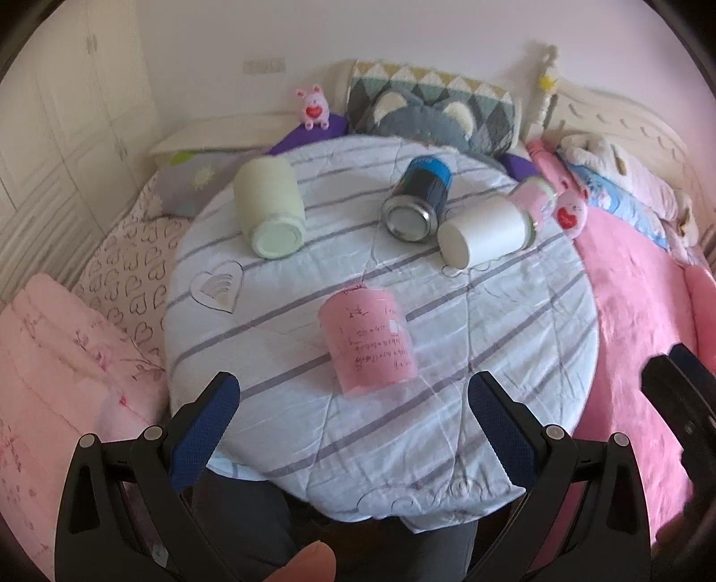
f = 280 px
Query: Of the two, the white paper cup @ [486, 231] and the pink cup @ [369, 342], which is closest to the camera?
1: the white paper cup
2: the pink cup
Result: 2
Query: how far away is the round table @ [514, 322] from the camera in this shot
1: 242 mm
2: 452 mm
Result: 1
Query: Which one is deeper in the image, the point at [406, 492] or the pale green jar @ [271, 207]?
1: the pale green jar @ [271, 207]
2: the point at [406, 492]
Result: 1
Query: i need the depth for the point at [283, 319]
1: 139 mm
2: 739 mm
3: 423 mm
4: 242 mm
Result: 4
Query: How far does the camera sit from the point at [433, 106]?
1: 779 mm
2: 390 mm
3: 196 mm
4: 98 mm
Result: 1
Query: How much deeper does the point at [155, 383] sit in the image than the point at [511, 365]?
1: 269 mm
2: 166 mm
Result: 1
